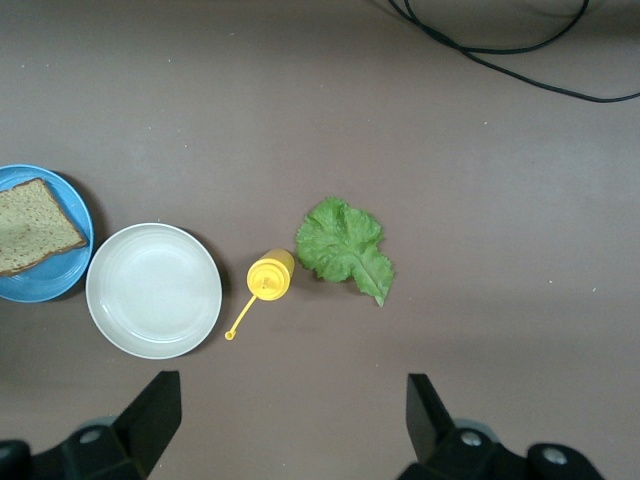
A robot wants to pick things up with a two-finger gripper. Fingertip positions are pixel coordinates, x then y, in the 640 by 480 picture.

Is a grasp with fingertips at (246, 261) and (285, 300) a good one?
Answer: Yes

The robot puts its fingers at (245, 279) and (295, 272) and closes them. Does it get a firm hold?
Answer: Yes

